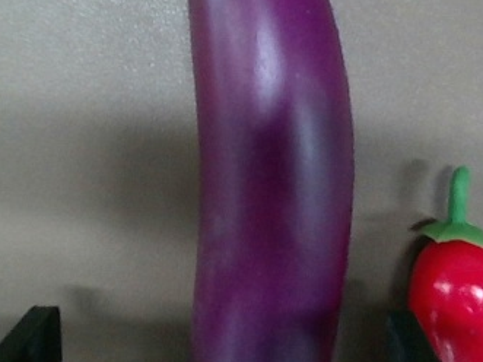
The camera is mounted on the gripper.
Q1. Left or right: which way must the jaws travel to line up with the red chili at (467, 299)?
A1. Right.

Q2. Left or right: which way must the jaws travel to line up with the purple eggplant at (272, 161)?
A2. Right.

